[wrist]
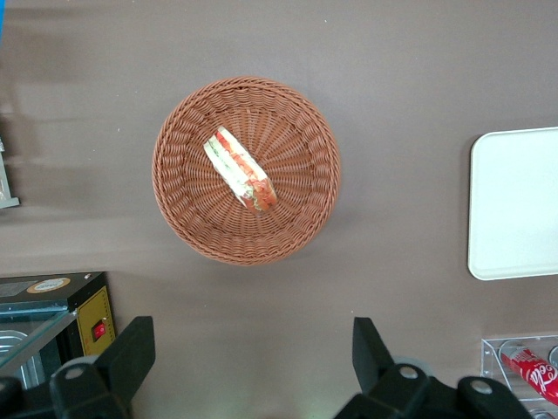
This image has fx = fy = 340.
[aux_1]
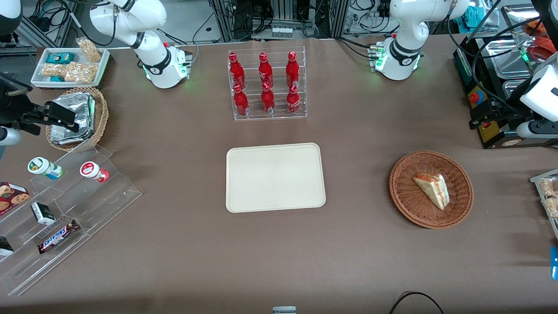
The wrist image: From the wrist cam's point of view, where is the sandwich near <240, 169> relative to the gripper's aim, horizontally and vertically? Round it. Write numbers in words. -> left by four centimetres / up by six centimetres
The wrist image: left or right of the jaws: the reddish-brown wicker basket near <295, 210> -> right
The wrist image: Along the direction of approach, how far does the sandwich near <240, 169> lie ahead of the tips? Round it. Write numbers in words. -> thirty-two centimetres
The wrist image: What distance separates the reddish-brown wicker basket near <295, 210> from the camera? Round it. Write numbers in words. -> fifty-eight centimetres
